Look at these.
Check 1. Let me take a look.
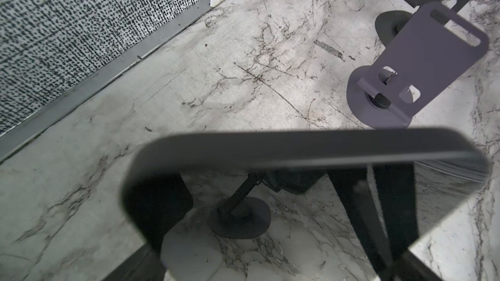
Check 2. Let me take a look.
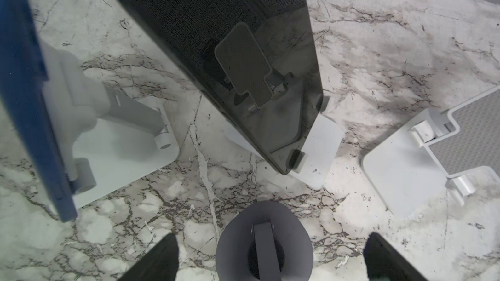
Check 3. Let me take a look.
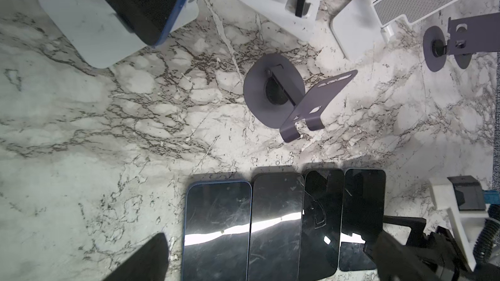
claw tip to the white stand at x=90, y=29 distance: 214 mm
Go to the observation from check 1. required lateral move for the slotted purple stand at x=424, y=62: right
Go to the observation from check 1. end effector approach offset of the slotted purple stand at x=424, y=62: 122 mm
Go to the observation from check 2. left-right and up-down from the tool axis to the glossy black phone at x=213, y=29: left by 18 mm, up by 83 mm
